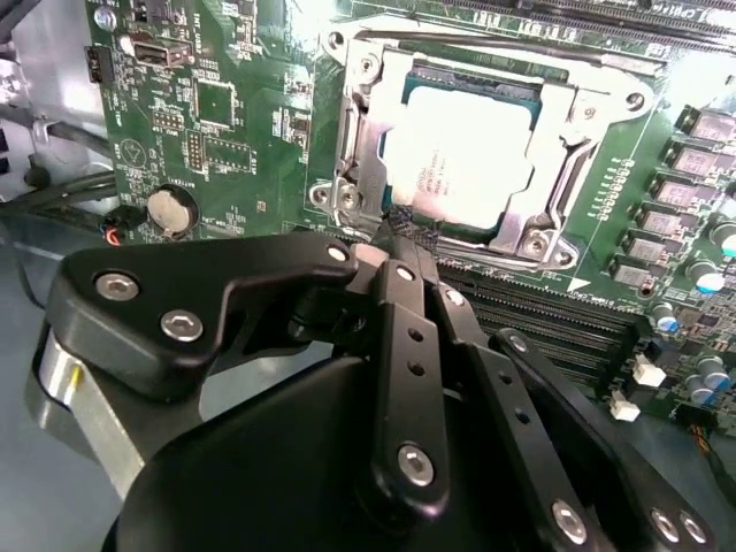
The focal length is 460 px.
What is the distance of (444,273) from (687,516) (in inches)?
4.43

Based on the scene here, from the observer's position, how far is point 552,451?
0.078 meters

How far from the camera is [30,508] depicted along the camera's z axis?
0.133 m

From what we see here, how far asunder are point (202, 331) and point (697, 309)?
0.562ft

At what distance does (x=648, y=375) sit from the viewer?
0.162m

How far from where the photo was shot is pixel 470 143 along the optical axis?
14.6 cm

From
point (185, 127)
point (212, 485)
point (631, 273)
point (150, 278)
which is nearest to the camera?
point (212, 485)

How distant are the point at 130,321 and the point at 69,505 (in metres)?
0.107

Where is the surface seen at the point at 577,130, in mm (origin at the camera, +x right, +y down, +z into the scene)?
(65, -44, 139)

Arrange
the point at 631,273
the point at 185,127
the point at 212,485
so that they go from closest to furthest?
the point at 212,485
the point at 631,273
the point at 185,127

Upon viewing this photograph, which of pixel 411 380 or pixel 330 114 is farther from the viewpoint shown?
pixel 330 114

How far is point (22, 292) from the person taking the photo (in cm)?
20.4

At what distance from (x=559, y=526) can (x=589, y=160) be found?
0.116 meters

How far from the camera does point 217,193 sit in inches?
7.54

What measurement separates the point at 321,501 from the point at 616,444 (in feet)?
0.218

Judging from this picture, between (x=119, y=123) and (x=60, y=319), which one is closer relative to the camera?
(x=60, y=319)

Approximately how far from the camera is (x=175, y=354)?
0.219 feet

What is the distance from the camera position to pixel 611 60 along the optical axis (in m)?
0.130

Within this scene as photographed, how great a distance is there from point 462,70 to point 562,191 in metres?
0.051

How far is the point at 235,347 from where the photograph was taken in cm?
9.6

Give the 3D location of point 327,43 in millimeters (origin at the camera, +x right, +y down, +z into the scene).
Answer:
(-13, -76, 149)

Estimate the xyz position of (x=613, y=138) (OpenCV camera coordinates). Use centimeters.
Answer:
(7.8, -4.2, 14.2)

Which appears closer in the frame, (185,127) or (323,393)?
(323,393)
